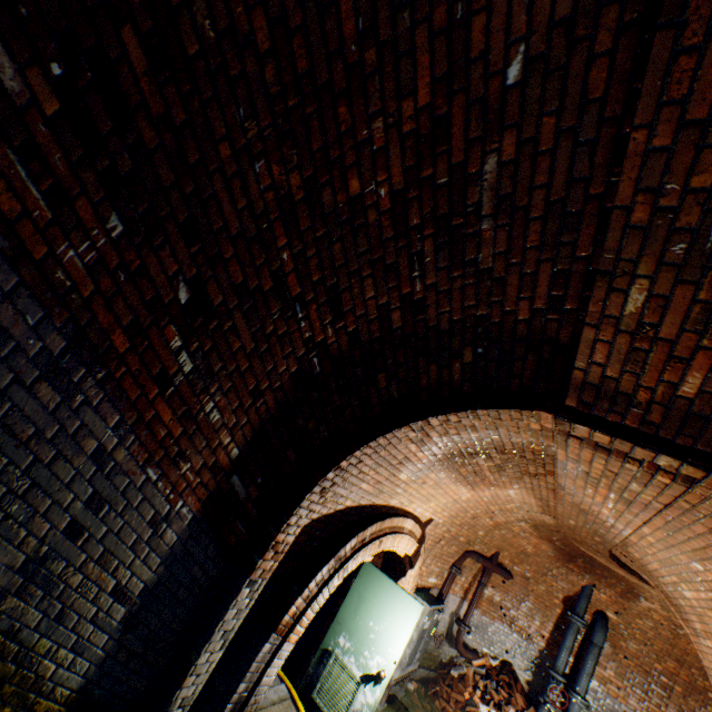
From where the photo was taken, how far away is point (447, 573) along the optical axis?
8297 millimetres

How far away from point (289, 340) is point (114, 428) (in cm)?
122

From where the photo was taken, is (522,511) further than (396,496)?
Yes

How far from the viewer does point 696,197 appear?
1.63 metres

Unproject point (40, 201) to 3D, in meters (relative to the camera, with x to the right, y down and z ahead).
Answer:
(-1.41, -0.69, 1.59)

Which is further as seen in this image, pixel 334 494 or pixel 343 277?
pixel 334 494

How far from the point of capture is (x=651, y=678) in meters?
8.19

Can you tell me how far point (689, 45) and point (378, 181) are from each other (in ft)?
4.67

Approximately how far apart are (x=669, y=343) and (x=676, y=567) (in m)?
4.00

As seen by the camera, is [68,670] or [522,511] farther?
[522,511]

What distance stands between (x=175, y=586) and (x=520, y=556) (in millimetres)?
8918

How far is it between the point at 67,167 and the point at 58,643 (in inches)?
110

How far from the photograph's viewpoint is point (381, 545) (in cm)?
468

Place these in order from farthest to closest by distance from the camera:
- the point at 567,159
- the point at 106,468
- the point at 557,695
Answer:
the point at 557,695 > the point at 106,468 > the point at 567,159

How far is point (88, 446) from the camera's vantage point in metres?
2.04

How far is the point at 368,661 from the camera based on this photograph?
503 centimetres

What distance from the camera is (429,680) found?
819 cm

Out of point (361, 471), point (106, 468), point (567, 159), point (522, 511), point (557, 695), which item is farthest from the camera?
point (557, 695)

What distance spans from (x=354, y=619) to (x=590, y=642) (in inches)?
272

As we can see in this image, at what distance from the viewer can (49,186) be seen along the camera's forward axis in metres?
1.59

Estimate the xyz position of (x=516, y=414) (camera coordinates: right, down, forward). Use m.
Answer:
(1.30, 0.47, 2.88)

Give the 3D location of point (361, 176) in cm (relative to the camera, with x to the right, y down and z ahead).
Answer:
(3, -109, 216)

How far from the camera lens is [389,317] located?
2.72 m
